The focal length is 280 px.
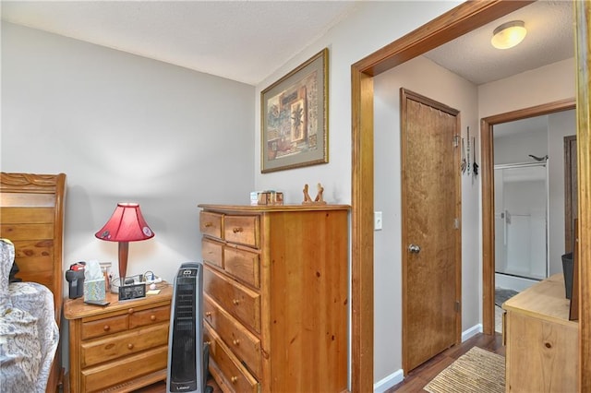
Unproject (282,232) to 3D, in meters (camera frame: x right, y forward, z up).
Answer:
(-0.07, 1.43, -0.19)

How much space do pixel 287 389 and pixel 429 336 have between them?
1.32m

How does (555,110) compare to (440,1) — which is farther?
(555,110)

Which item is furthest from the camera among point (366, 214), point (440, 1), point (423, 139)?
point (423, 139)

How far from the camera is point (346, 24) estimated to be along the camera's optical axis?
1.72 metres

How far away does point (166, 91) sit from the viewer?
7.55 ft

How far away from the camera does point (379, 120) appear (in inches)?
72.4

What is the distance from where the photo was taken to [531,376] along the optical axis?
123 centimetres

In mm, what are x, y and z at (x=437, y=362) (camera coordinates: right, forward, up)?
(1115, 2166, -1303)

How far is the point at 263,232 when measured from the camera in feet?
4.49

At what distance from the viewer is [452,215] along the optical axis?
2381mm

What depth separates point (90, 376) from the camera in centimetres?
166

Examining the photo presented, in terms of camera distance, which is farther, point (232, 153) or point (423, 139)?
point (232, 153)

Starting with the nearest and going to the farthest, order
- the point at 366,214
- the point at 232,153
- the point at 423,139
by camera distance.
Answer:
the point at 366,214 → the point at 423,139 → the point at 232,153

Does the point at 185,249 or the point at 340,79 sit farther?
the point at 185,249

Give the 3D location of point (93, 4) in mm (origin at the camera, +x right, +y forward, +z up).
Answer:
(-1186, 1619, 1132)

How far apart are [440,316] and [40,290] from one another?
2743 mm

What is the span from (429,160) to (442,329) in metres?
1.40

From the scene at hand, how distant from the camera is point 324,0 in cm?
160

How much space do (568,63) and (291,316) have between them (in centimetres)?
286

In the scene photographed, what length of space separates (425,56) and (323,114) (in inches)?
39.8

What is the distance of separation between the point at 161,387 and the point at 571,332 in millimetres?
2317

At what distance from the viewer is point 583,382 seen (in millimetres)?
897
